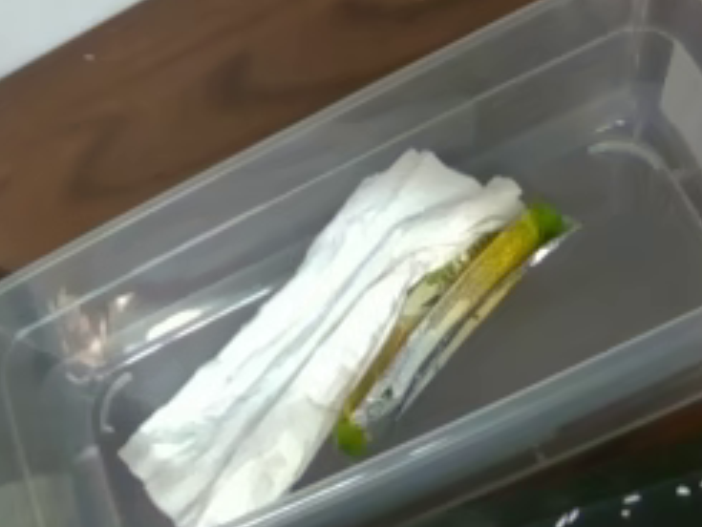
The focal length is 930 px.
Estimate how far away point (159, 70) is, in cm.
50.4
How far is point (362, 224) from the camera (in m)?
0.387
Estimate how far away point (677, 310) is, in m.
0.384
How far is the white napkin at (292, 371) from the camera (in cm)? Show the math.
Real span ≈ 19.4 cm
Edge pixels: (167, 510), (467, 179)
Apparent span = sqrt((467 - 167)^2 + (510 - 179)^2) = 447 px
Distance from the camera = focal length * real span / apparent span = 930 * 19.4 / 447 = 40.4 cm
